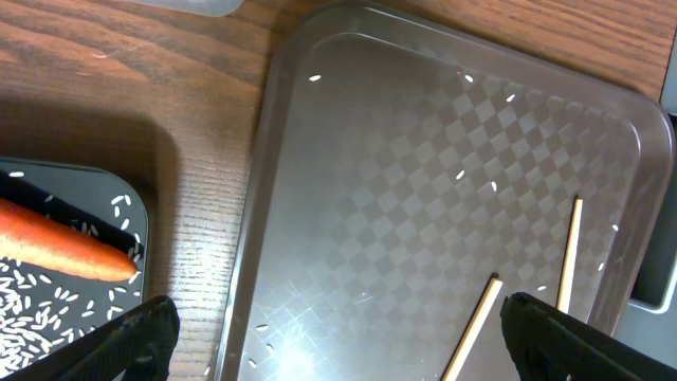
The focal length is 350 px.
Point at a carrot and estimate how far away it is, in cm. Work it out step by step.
Position in the image: (38, 241)
Endpoints: (54, 268), (70, 230)
Span in the image = √((70 − 54)² + (268 − 230)²) = 41 px
Real span ≈ 2.0 cm
Distance from the camera = focal length × real span / span in the image = 350 × 2.0 / 41 = 17.1 cm
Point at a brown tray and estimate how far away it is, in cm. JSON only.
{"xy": [436, 139], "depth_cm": 22.3}
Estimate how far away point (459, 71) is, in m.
0.218
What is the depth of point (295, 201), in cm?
21.0
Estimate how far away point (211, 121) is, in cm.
19.5
